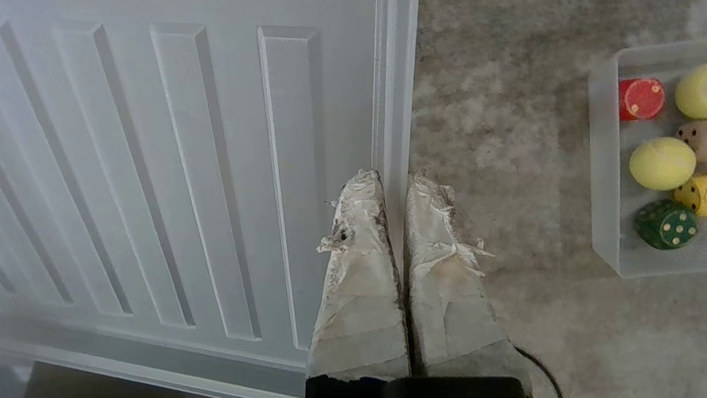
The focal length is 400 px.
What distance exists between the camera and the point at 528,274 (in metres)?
0.560

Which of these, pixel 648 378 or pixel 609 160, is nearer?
pixel 609 160

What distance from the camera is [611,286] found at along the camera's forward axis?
555mm

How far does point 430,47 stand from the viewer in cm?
52.7

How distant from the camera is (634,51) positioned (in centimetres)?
44.1

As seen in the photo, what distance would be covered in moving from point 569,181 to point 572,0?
22.8 centimetres

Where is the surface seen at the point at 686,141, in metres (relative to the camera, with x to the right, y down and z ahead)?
(0.420, -0.073, 0.501)

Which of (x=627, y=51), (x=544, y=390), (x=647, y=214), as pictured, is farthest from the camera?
(x=544, y=390)

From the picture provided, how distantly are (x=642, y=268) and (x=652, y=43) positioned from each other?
286mm

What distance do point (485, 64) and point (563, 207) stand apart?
21.9cm

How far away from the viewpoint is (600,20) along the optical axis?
1.668ft

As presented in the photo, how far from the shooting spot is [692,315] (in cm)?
55.8

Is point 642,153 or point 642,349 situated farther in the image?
point 642,349

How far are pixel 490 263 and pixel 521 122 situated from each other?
197 millimetres

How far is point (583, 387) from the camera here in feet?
1.917

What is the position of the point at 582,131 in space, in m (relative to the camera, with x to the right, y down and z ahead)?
(0.301, -0.088, 0.527)

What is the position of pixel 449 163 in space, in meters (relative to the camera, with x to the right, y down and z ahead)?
(0.130, -0.047, 0.545)

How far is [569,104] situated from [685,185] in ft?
0.582

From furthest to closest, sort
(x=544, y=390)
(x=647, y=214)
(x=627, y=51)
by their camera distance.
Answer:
(x=544, y=390) > (x=647, y=214) > (x=627, y=51)

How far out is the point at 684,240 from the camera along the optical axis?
1.606ft

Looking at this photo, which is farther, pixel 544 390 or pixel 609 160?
pixel 544 390

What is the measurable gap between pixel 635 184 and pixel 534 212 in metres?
0.137

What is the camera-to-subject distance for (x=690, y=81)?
1.554 feet
